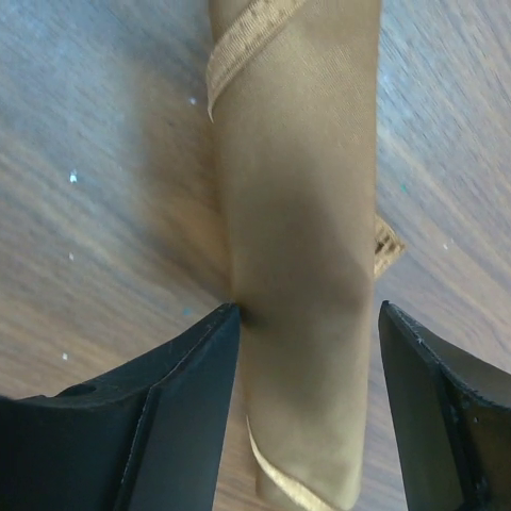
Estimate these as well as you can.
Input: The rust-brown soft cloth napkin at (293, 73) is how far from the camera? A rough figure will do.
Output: 11cm
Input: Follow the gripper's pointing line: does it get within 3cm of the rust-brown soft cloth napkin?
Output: Nope
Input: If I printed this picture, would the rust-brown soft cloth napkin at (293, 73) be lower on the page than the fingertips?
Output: Nope
